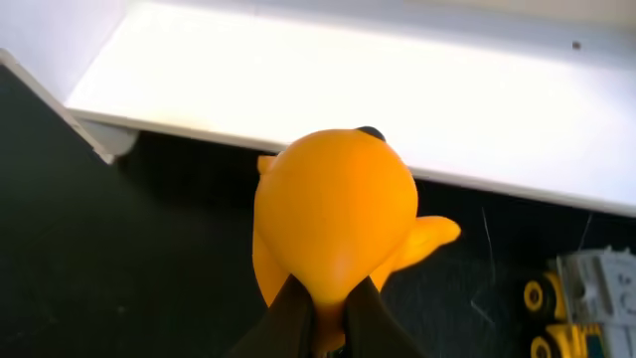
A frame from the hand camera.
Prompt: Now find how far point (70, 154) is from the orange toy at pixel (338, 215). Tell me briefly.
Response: Around 15 inches.

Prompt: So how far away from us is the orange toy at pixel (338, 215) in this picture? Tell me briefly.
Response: Roughly 3 inches from the viewpoint.

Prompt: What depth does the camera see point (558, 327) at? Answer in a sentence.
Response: I'd say 9 inches.

